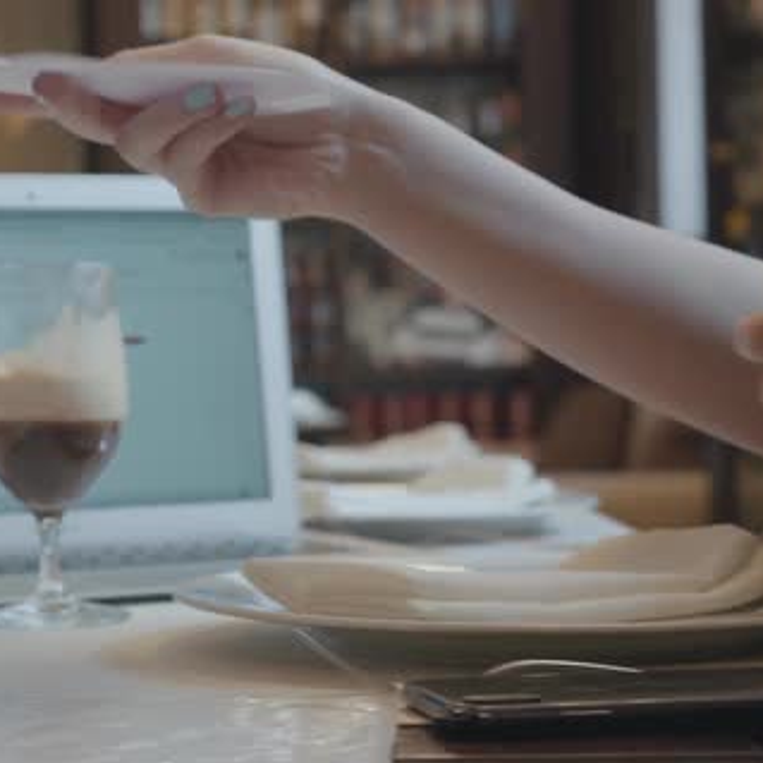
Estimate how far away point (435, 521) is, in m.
1.464
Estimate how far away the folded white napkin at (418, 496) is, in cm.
153.4
